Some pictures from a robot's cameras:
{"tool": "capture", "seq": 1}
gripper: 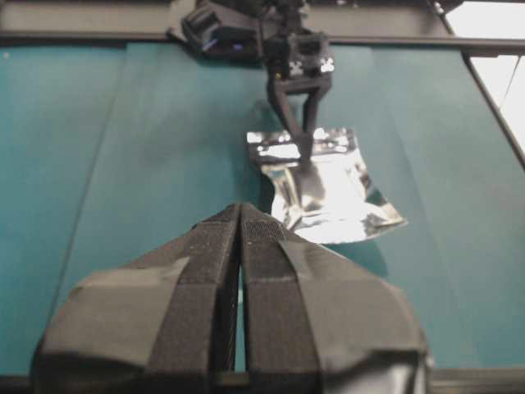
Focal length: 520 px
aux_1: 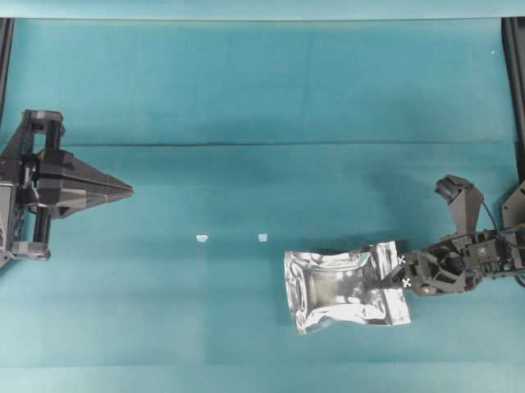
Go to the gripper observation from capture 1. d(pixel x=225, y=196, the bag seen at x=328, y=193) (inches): 4
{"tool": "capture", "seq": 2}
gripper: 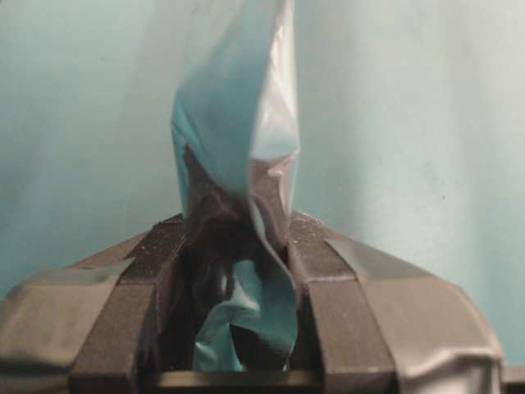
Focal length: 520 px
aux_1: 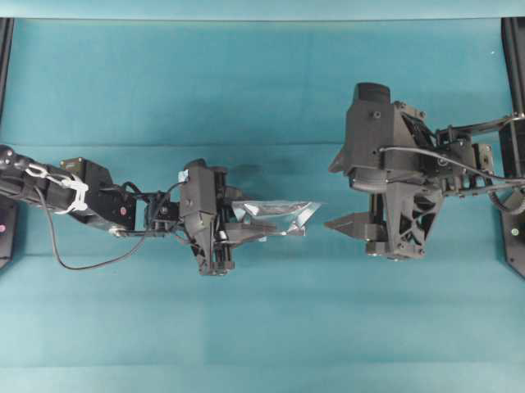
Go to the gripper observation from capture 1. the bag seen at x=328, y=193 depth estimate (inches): 19
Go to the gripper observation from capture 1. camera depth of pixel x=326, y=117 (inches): 22
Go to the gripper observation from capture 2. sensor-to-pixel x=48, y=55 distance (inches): 8
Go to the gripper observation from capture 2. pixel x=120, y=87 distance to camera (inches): 7
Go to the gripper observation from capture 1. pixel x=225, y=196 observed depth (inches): 19
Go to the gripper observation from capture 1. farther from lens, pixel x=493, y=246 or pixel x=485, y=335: pixel x=493, y=246
